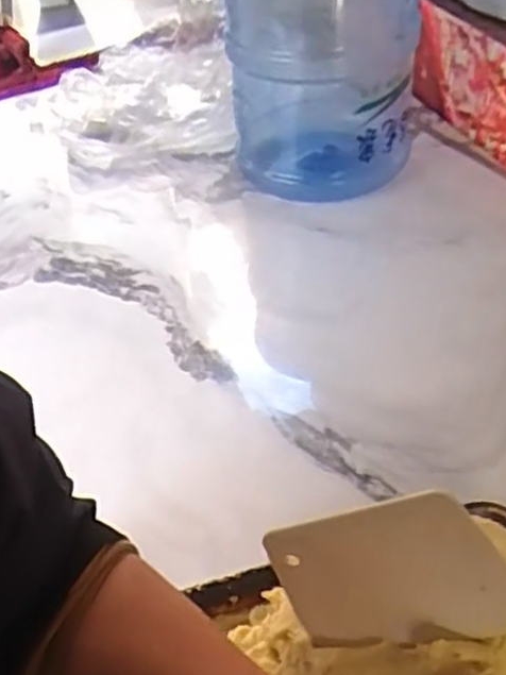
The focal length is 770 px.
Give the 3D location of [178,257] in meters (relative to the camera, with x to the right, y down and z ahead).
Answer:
(-0.109, -0.111, 1.127)

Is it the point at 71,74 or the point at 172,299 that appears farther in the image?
the point at 71,74

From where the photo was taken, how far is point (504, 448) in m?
0.783

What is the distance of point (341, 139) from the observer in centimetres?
126.7

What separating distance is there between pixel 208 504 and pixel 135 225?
570 millimetres

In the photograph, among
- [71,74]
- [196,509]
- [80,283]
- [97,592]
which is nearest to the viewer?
[97,592]

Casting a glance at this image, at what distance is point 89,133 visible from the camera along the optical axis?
134.7 cm

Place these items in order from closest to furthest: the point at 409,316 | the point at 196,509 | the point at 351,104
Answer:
the point at 196,509, the point at 409,316, the point at 351,104

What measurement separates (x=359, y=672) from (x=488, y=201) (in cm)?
89.0

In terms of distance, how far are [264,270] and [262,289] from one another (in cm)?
4.6

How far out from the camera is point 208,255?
3.767 feet

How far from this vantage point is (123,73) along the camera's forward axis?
153.0 cm

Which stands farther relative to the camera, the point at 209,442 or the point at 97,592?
the point at 209,442

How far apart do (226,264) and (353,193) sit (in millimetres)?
233

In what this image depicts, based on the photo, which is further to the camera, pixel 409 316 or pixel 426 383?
pixel 409 316

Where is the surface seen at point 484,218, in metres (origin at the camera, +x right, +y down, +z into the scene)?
(0.323, -0.162, 1.115)

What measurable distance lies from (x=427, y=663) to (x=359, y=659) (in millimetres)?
39

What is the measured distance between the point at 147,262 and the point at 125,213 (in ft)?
0.593

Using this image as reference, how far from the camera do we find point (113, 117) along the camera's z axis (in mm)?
1374

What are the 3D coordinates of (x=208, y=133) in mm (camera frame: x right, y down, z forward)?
(-76, -336, 1343)

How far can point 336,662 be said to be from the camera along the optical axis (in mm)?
411

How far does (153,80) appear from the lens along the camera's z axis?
147.1cm

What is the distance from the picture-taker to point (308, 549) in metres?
0.396
